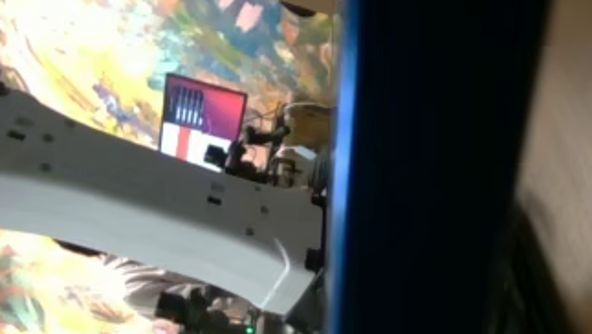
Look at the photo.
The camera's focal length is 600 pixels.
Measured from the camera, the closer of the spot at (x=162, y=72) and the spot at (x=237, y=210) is the spot at (x=237, y=210).
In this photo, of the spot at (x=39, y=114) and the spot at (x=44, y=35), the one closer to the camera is the spot at (x=39, y=114).
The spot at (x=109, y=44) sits 2.59 m from the camera.
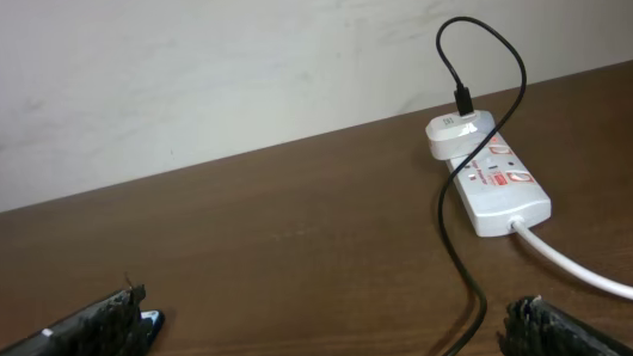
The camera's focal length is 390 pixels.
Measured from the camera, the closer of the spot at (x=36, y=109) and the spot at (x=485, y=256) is the spot at (x=485, y=256).
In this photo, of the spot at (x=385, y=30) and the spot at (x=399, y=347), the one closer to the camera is the spot at (x=399, y=347).
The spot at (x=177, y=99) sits 0.63 m from the camera.
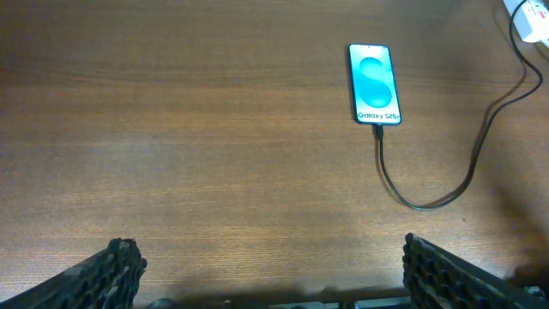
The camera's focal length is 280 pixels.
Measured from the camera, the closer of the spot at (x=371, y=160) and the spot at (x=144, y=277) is the spot at (x=144, y=277).
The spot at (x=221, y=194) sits 0.39 m from the camera.
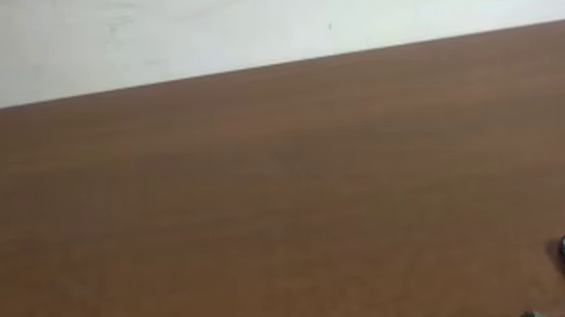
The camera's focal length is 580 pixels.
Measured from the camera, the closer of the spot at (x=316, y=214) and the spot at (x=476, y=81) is the spot at (x=316, y=214).
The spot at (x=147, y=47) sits 0.59 m from the camera.
